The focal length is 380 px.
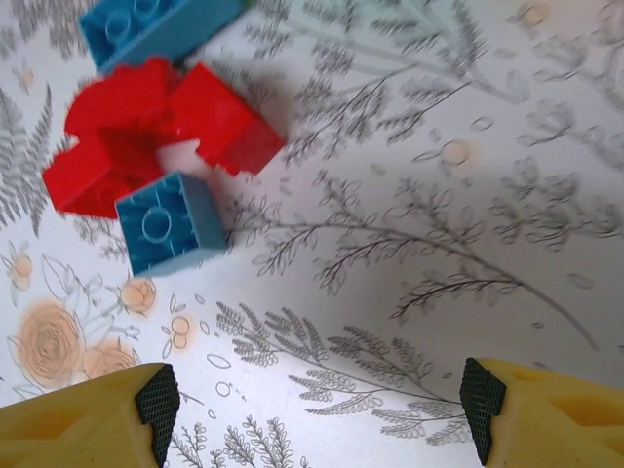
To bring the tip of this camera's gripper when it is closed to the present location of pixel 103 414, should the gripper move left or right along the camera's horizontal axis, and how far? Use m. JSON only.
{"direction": "left", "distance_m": 0.038}

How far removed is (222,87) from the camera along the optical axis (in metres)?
0.130

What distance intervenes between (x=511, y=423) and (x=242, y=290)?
10.8 cm

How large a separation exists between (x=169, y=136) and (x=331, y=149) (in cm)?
7.0

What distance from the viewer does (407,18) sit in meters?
0.145

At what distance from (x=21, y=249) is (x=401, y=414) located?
198mm

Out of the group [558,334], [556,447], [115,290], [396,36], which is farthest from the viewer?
[115,290]

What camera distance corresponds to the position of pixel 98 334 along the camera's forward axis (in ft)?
0.574

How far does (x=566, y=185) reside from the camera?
0.412 ft

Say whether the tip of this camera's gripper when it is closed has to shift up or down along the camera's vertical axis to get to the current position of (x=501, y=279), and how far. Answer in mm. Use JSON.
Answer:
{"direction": "up", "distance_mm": 20}

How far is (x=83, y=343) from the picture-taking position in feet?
0.581

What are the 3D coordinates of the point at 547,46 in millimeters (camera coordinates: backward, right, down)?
(-130, 81, -65)

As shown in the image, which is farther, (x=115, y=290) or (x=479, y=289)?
(x=115, y=290)

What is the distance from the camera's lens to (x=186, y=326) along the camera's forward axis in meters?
0.162

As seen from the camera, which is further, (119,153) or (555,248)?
(119,153)

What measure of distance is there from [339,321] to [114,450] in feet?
0.293

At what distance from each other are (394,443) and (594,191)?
0.109 metres

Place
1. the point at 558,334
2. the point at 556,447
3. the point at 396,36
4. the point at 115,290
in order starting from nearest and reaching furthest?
the point at 556,447, the point at 558,334, the point at 396,36, the point at 115,290

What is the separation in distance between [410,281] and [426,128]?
5.7cm

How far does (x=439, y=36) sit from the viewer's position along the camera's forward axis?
141mm

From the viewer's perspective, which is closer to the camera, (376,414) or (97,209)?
(376,414)

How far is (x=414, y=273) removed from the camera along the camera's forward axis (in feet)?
0.451

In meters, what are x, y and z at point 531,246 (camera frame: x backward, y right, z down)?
(-0.127, 0.073, 0.004)

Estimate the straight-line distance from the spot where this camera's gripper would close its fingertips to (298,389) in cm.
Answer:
5.9

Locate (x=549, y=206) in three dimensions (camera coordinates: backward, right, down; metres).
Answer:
(-0.127, 0.079, -0.009)

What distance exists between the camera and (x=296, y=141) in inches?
6.07

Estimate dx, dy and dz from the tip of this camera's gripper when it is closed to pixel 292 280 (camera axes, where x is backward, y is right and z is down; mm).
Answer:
(-57, -10, -17)
